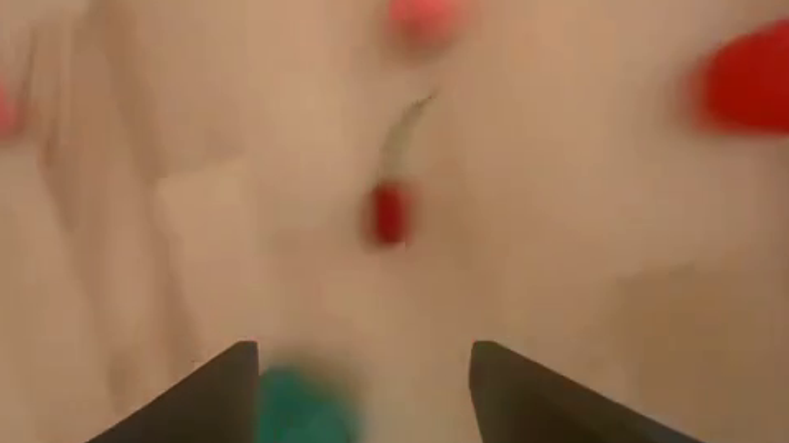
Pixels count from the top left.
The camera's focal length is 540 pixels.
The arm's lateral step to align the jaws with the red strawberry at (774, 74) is 140 millimeters right.
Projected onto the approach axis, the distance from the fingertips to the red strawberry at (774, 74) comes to 91 millimeters.
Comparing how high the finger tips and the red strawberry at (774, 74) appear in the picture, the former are lower.
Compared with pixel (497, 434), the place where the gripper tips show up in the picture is higher.
